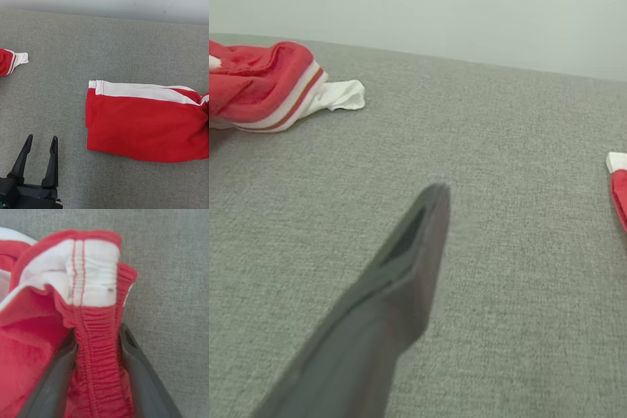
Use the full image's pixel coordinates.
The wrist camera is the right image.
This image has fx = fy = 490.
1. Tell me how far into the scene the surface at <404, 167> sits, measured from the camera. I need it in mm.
Approx. 278mm.
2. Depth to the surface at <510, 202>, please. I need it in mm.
Approx. 250mm.
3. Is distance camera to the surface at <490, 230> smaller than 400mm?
Yes.
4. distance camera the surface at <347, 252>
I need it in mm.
Approx. 231mm.
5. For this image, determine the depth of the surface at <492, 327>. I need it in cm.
Approx. 20cm.
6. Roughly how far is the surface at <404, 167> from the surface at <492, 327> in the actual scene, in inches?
Approx. 5in.
